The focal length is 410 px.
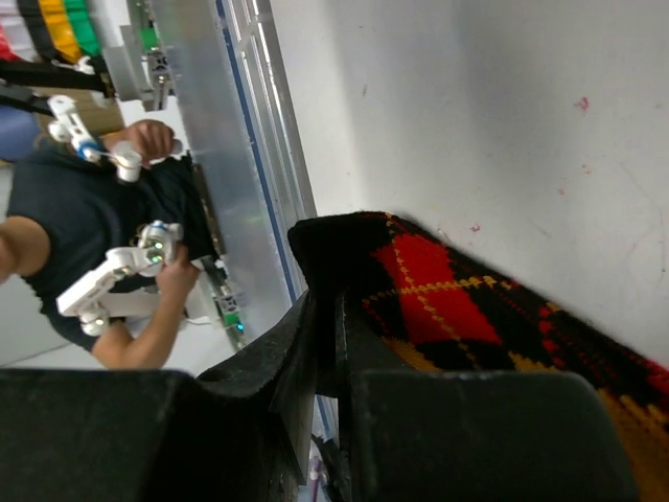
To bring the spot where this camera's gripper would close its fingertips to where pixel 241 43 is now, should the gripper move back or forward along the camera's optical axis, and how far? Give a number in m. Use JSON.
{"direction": "forward", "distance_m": 0.112}

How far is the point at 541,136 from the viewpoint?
0.090 m

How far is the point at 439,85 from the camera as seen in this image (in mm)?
114

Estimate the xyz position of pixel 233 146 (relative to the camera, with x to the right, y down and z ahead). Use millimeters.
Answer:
(-103, -96, 385)

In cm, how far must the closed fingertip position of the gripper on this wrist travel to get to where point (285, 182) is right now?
13.1

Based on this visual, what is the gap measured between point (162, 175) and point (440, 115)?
1137mm

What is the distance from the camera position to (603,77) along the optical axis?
0.245 ft

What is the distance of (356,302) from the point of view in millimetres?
136

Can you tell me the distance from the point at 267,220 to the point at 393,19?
9.19 inches

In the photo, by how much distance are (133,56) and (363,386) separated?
97.4 cm

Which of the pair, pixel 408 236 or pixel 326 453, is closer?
pixel 408 236

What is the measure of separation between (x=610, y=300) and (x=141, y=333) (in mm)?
1039

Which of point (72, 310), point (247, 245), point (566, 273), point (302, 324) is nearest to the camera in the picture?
point (566, 273)

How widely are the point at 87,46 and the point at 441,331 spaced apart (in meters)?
0.979

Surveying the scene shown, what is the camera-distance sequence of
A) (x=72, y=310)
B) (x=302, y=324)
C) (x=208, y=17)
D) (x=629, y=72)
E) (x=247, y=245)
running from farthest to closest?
(x=72, y=310) → (x=247, y=245) → (x=208, y=17) → (x=302, y=324) → (x=629, y=72)

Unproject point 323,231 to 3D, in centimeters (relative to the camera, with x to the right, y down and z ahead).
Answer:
(-0.7, -0.6, 14.0)

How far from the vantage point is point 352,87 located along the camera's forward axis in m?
0.158

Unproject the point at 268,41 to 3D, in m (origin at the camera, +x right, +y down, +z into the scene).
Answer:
(-0.040, -0.111, 0.219)

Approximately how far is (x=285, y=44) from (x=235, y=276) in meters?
0.490

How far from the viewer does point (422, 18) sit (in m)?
0.113

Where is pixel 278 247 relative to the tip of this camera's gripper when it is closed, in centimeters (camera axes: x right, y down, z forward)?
(-4.4, -2.0, 16.7)

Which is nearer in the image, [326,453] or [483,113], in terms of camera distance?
[483,113]

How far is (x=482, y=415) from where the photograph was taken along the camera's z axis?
0.105ft

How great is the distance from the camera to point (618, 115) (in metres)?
0.074

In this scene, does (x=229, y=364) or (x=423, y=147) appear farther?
(x=423, y=147)

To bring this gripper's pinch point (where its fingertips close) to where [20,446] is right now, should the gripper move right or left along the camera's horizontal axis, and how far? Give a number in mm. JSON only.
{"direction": "left", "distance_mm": 19}

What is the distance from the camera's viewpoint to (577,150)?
0.083 metres
